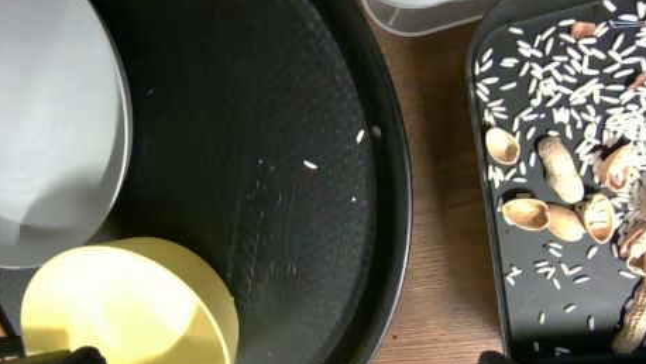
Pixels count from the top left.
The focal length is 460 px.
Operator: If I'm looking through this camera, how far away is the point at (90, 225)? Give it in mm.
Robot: 244 mm.
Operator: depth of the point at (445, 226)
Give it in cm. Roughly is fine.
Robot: 23 cm.
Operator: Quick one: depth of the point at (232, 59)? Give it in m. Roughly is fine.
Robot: 0.22 m.
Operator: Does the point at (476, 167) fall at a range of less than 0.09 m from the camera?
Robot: No.
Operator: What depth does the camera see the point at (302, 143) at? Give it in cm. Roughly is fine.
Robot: 23 cm.
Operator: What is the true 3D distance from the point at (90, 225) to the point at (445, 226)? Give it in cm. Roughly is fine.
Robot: 19 cm.
